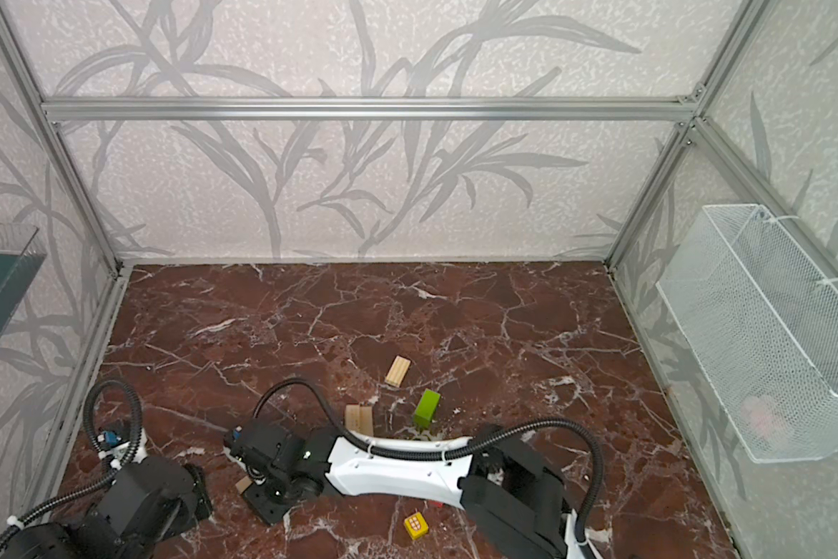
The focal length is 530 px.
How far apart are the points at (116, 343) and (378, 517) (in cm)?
63.6
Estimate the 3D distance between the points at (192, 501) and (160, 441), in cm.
48.6
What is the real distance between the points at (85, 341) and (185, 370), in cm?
27.7
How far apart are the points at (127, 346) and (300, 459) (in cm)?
60.2
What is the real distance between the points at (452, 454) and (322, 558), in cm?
40.2
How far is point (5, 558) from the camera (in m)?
0.439
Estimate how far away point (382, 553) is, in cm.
83.3
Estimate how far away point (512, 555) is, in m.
0.547
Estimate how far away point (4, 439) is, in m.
0.894
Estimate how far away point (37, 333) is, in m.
0.991
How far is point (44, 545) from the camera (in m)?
0.446
